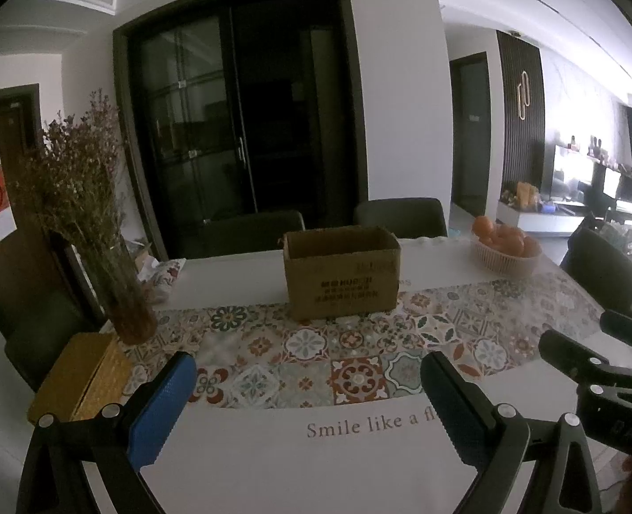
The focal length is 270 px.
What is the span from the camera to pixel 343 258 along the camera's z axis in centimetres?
51.9

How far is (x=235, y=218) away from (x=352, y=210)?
1.13 m

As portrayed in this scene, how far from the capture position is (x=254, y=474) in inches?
11.30

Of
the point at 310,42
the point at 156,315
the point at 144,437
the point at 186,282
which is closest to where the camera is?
the point at 144,437

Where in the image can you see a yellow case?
(81, 379)

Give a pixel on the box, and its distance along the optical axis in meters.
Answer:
(341, 273), 0.534 meters

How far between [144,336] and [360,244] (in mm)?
585

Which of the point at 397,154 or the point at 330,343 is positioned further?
the point at 397,154

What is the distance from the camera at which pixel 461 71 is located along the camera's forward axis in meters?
2.52

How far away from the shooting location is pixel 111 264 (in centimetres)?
46.3

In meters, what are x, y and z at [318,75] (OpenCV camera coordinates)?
(0.026, -1.203, 1.513)

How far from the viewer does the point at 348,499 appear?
0.25 metres

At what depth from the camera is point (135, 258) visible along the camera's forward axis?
1.61 m

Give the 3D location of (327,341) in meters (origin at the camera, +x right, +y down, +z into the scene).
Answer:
(0.024, 0.169, 0.528)

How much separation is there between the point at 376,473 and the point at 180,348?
0.47 metres

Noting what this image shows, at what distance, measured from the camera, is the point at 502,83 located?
74.13 inches

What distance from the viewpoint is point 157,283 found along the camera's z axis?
0.69 metres

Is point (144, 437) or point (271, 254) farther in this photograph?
point (271, 254)

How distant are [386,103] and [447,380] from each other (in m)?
1.68
